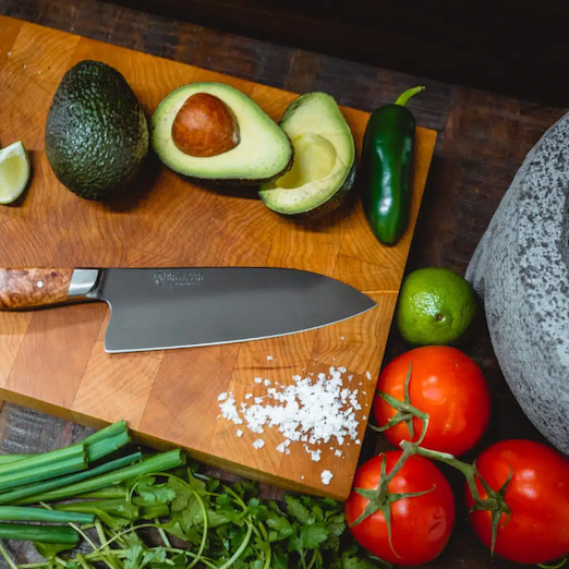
* **the red tomato at [437, 398] camera distance:** 65.3 cm
* **camera-to-whole dark avocado distance:** 65.2 cm
* **the avocado half with pit at [219, 136] range from camera:** 64.8 cm
* **the chef knife compared to the point at [334, 63], nearer:** The chef knife
* **measured depth of the point at [226, 132]:** 65.0 cm
* **the point at [337, 246] distance from viewpoint:** 69.7 cm
* **measured depth of the point at [188, 207]:** 70.7 cm
